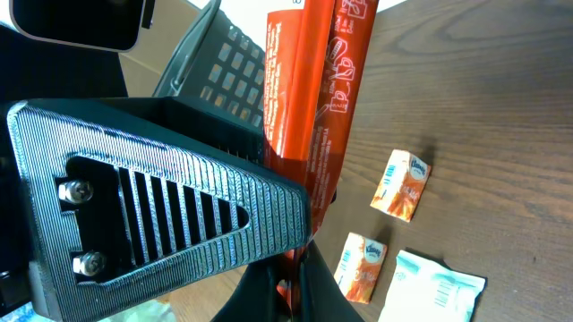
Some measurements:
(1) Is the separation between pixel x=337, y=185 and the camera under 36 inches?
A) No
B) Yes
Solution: B
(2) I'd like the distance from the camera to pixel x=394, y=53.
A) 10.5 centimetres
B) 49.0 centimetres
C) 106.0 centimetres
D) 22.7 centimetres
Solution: B
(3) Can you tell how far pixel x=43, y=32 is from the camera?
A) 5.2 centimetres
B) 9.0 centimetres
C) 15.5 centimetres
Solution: B
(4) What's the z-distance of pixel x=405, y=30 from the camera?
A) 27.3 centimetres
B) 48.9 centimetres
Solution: B
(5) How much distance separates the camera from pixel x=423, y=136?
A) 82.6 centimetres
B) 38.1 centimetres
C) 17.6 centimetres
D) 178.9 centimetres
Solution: B
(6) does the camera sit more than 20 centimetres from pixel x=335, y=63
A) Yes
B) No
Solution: B
